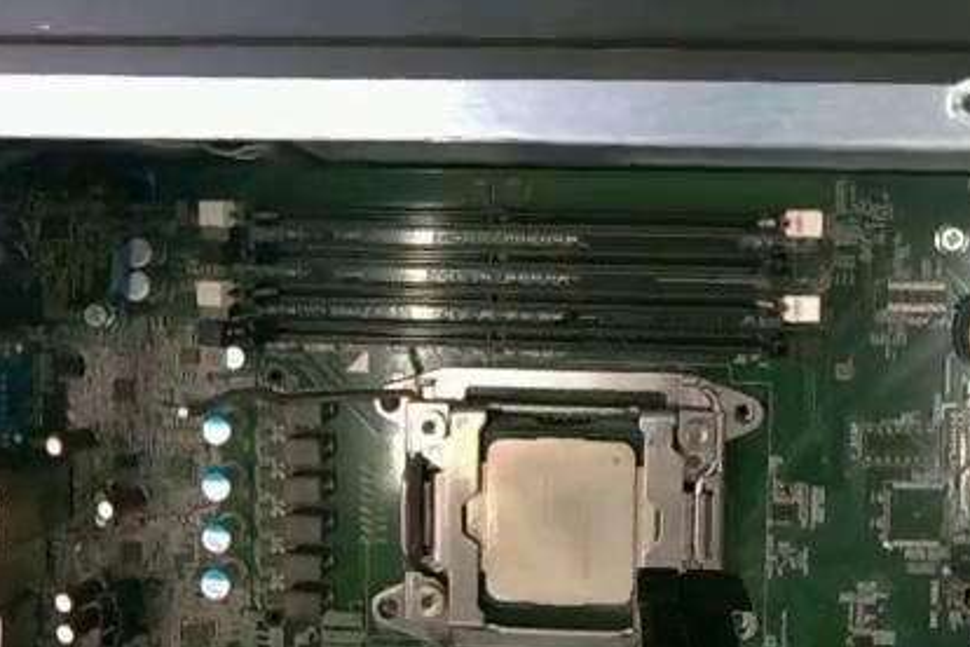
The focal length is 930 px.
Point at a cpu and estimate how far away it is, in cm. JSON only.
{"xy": [563, 521], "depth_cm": 24.2}
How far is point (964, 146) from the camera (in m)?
0.095
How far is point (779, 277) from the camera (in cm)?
23.8
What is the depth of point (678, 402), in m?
0.245
